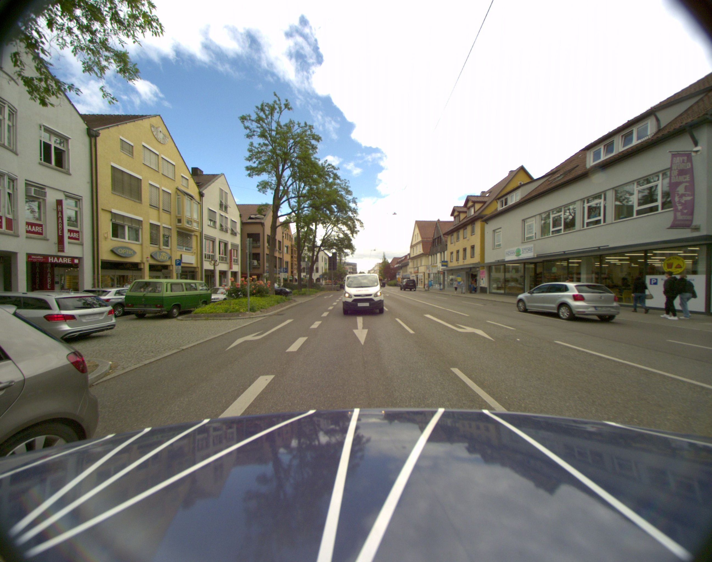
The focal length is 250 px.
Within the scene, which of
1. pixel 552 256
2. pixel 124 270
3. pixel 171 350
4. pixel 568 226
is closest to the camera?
pixel 171 350

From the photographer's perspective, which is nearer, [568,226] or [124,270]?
[568,226]

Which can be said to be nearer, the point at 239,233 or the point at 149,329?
the point at 149,329

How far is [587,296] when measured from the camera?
28.1ft

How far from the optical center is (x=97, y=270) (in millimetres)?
16779

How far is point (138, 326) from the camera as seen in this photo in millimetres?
10701

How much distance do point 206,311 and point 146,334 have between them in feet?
10.9

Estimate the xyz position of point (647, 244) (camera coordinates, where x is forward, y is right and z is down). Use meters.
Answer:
(11.14, 12.92, -1.74)

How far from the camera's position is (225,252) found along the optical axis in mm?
34480

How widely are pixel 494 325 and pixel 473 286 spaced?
21.8 meters

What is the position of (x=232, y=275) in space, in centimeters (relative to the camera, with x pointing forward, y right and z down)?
(4079, -2035, -130)

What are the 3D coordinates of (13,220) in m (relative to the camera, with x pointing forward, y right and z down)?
(12.77, -17.55, -3.21)

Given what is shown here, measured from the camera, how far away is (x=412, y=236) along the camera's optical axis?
60.7m

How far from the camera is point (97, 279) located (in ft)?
55.0

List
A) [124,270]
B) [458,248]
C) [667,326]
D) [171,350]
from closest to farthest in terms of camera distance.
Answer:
1. [171,350]
2. [667,326]
3. [124,270]
4. [458,248]

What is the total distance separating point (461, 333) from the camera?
7.42m

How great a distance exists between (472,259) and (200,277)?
31.7m

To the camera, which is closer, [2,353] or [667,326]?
[2,353]

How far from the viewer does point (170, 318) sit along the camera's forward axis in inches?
478

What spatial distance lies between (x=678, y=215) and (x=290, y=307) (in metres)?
19.0

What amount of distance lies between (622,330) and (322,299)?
20.0m

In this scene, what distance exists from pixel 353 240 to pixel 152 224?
21.6 meters

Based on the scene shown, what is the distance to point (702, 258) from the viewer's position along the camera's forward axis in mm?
10505
